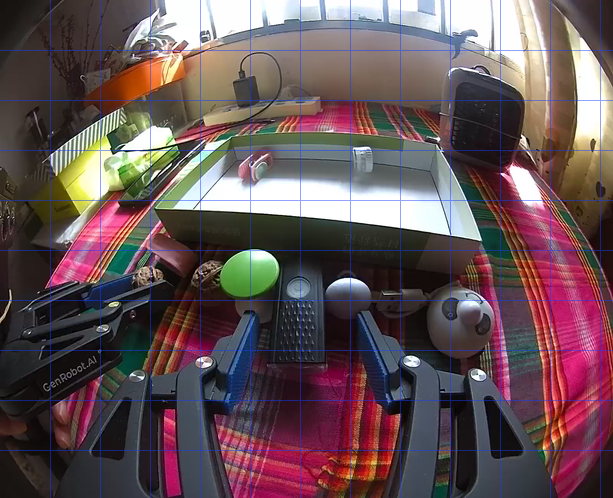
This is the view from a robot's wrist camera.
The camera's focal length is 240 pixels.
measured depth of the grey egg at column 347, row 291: 11.8cm.
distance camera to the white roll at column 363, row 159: 20.9cm.
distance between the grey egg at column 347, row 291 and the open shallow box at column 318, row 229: 4.2cm.
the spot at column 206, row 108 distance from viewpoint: 51.1cm.
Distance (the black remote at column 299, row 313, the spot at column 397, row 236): 7.0cm.
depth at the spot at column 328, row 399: 10.3cm.
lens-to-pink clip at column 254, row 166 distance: 22.6cm.
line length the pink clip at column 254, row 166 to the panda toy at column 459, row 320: 22.1cm.
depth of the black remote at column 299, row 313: 11.4cm.
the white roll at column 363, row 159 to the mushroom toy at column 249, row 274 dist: 15.9cm.
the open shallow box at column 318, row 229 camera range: 13.9cm.
